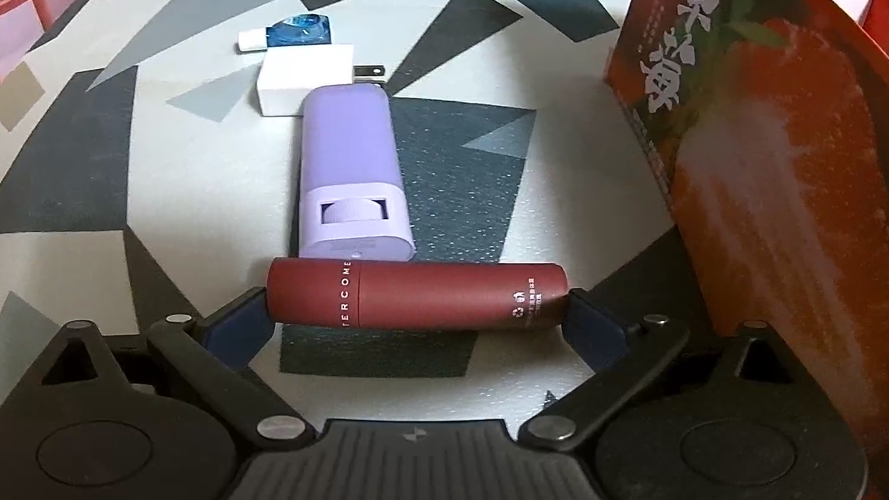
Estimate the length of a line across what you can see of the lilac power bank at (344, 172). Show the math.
Actual size ≈ 3.8 cm
Endpoints: (301, 172), (400, 172)
Apparent size = 400 − 301 = 99 px
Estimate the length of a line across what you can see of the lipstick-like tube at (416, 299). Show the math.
Actual size ≈ 2.1 cm
Endpoints: (416, 330), (418, 263)
Apparent size = √((418 − 416)² + (330 − 263)²) = 67 px
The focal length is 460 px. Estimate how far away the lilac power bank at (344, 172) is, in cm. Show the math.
Distance from the camera = focal length × actual size / apparent size = 460 × 3.8 / 99 = 17.7 cm
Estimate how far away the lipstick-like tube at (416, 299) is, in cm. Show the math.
Distance from the camera = focal length × actual size / apparent size = 460 × 2.1 / 67 = 14.4 cm
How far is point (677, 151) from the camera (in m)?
0.189
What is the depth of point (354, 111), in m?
0.195
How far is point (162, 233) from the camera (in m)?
0.174
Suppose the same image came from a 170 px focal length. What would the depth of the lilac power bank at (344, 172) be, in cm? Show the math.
Distance from the camera = focal length × actual size / apparent size = 170 × 3.8 / 99 = 6.5 cm
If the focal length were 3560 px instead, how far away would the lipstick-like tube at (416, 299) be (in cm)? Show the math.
Distance from the camera = focal length × actual size / apparent size = 3560 × 2.1 / 67 = 111.6 cm
